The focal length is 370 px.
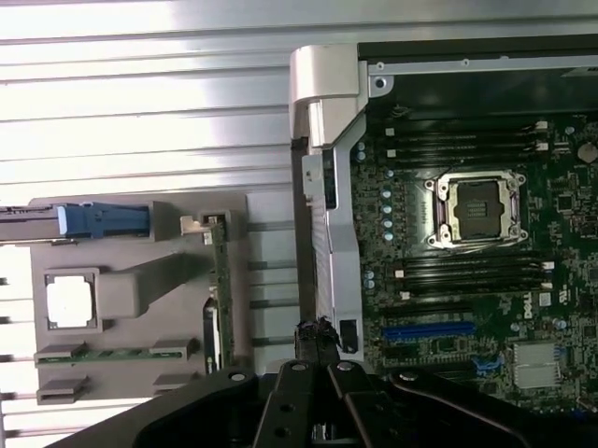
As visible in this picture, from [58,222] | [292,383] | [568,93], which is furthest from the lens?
[568,93]

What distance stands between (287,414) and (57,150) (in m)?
0.398

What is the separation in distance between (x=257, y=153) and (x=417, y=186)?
16.3 cm

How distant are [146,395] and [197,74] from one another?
13.05 inches

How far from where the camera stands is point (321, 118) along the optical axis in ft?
0.697

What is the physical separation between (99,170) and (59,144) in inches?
1.93

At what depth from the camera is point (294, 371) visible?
0.343ft

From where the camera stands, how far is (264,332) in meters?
0.381

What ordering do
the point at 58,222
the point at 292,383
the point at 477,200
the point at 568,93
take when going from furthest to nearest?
the point at 477,200 → the point at 568,93 → the point at 58,222 → the point at 292,383

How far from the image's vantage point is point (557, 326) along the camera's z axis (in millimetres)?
366

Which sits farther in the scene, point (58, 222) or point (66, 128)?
point (66, 128)

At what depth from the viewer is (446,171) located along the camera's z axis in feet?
1.178

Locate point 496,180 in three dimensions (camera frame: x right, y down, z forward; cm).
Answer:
(19.5, -4.7, 35.9)

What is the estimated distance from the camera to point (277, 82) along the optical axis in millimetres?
372

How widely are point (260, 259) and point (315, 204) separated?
0.313ft

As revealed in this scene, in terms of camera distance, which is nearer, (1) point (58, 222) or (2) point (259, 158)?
(1) point (58, 222)

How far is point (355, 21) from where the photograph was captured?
370 millimetres

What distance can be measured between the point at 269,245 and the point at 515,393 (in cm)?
29.3

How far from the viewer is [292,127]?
281 mm

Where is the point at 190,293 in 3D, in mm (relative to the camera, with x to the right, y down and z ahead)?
(-110, 66, 373)

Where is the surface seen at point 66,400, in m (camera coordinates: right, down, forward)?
(-0.221, 0.165, 0.348)

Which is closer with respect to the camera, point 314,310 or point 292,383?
point 292,383

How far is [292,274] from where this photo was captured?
379mm
